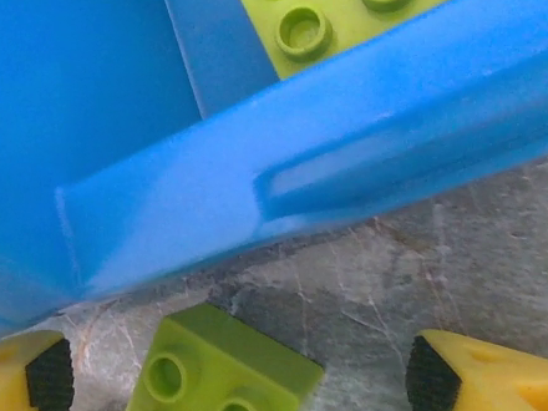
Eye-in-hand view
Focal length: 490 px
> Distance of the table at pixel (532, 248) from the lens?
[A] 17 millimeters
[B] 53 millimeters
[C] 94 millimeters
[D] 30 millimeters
[C] 94 millimeters
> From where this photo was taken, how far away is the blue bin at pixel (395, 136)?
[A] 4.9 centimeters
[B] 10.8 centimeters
[A] 4.9 centimeters
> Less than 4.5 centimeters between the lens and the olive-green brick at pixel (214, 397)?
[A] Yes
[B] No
[B] No
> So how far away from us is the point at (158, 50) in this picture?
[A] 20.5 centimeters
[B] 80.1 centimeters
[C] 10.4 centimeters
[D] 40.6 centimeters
[C] 10.4 centimeters
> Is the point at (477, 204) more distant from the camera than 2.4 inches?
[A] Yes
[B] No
[A] Yes
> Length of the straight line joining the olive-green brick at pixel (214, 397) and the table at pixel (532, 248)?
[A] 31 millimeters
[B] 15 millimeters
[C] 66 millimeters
[C] 66 millimeters
